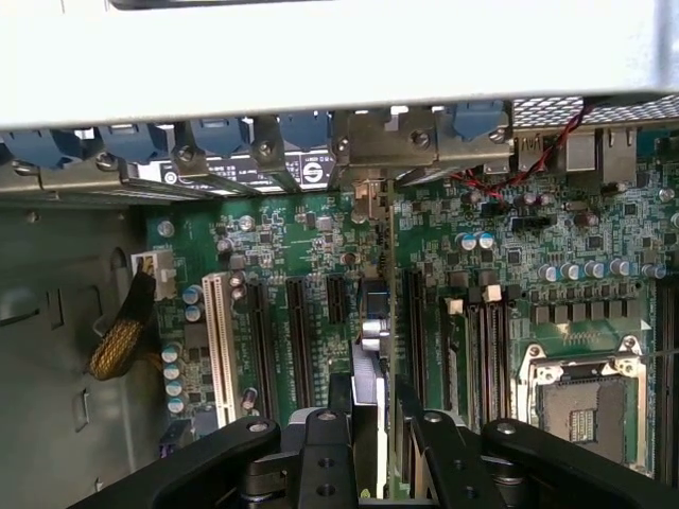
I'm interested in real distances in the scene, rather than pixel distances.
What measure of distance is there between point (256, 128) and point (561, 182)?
18.3cm

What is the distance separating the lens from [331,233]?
22.0 centimetres

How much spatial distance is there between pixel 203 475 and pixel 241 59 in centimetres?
7.8

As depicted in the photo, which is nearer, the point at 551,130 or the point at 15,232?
the point at 15,232

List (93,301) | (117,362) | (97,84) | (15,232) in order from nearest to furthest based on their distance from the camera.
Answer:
1. (97,84)
2. (15,232)
3. (117,362)
4. (93,301)

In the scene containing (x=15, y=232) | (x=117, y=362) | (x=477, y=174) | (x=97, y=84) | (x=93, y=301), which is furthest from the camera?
(x=477, y=174)

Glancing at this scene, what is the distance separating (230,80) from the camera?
65mm

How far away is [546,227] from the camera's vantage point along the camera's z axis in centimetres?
21.7

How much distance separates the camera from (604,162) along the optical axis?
0.632 feet

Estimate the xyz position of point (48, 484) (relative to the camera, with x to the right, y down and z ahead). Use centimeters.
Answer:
(-9.9, 7.6, 14.0)

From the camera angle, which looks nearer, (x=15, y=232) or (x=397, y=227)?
(x=15, y=232)

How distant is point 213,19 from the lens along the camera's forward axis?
64 millimetres

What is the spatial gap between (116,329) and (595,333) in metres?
0.240

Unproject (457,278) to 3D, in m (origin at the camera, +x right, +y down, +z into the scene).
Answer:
(0.063, 0.010, 0.222)

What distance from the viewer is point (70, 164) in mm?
104

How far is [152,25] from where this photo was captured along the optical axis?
2.49 inches

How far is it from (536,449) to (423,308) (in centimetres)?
13.3

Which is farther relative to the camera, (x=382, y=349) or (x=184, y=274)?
(x=184, y=274)

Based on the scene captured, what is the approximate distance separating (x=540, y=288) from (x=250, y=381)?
0.166 metres

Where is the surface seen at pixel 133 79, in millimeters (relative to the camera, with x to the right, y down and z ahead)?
(-32, -28, 64)

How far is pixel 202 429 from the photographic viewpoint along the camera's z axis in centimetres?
22.2

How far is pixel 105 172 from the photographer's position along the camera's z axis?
4.18 inches

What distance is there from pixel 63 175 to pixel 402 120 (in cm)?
8.8
